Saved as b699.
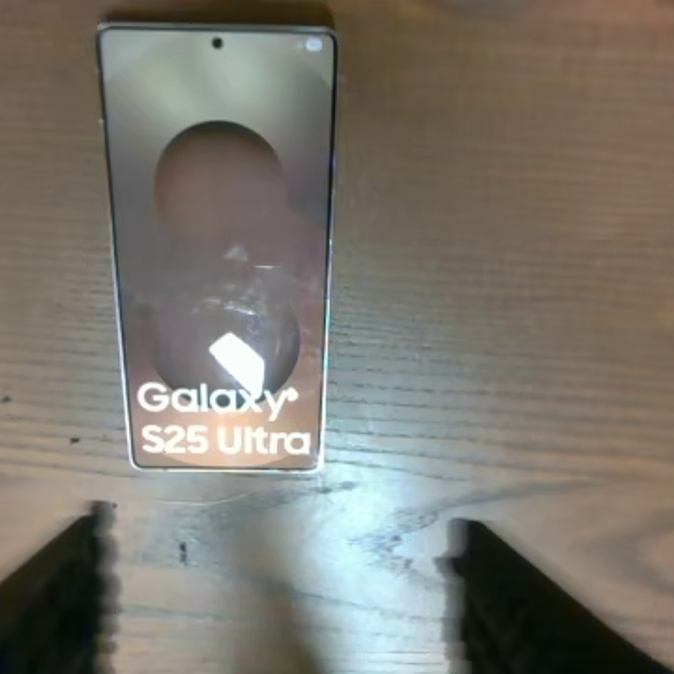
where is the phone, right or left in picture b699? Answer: left
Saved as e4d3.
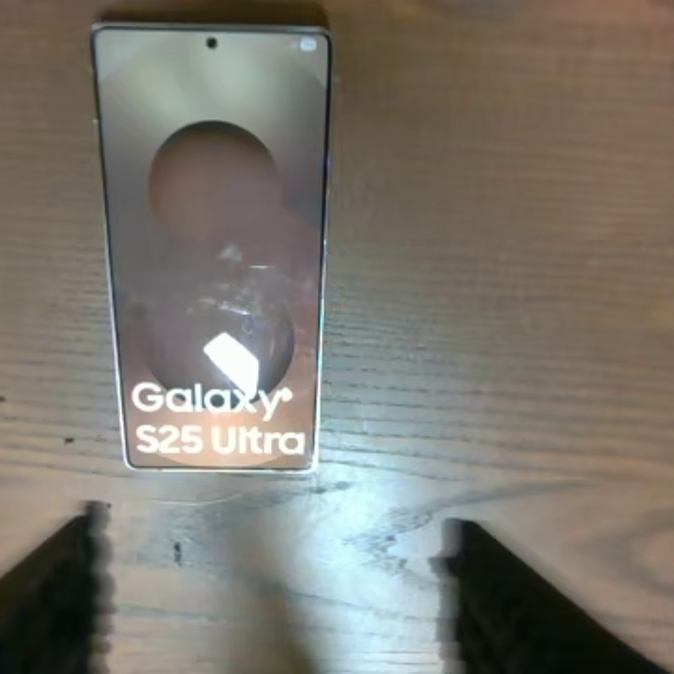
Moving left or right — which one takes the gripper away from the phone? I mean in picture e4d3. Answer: right
